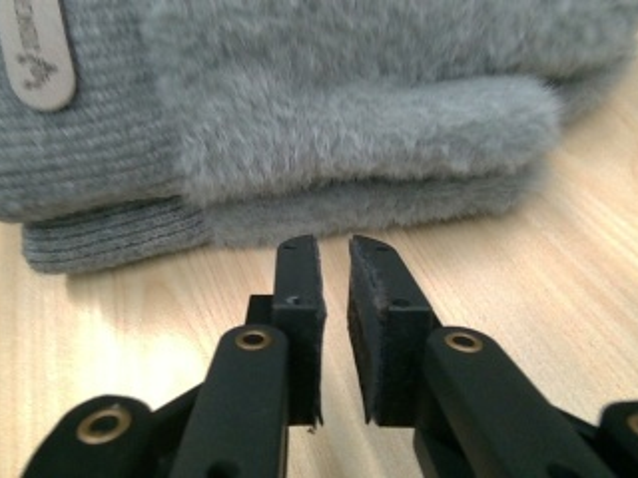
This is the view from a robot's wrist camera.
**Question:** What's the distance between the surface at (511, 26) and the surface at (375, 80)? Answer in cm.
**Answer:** 4.3 centimeters.

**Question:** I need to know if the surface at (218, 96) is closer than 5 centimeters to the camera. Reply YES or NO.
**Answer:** NO.

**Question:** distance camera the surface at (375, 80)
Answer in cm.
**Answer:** 12.8 centimeters.

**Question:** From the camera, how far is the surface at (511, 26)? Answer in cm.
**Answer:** 13.1 centimeters.

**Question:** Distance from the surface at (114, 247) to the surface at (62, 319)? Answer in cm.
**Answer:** 3.3 centimeters.

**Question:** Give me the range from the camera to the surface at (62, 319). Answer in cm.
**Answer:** 14.5 centimeters.

